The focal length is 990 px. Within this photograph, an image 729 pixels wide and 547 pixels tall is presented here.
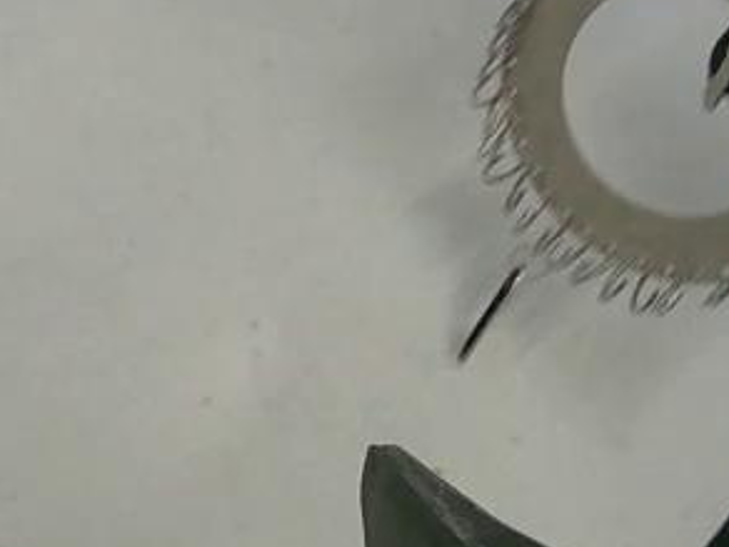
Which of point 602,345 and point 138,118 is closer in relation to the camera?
point 138,118

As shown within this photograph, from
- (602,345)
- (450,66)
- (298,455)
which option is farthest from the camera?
(450,66)

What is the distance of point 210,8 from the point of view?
51.2cm

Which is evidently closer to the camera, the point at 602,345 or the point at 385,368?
the point at 385,368

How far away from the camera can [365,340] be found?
1.474 ft

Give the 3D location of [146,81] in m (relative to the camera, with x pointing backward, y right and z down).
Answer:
(-0.471, -0.105, -0.093)

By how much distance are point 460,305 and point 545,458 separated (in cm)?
8.0

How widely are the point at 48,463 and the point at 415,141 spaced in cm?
26.0

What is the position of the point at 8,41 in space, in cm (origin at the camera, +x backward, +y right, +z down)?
(-44.9, -16.6, -11.0)

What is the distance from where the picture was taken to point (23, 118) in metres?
0.432

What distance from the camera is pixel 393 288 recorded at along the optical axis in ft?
1.544

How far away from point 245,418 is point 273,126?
157 millimetres

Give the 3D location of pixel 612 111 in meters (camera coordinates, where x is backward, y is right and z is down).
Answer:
(-0.599, 0.138, -0.091)

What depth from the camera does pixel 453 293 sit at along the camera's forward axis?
0.484 metres

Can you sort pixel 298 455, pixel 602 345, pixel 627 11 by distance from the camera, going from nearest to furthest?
pixel 298 455, pixel 602 345, pixel 627 11

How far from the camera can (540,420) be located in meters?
0.469

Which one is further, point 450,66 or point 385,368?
point 450,66

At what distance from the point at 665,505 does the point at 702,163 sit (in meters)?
0.222

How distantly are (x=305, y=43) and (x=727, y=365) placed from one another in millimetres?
273

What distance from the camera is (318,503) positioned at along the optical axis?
400 millimetres

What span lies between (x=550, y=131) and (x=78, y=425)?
21.1cm

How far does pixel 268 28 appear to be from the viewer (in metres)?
0.522

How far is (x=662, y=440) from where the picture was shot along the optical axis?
0.494 meters
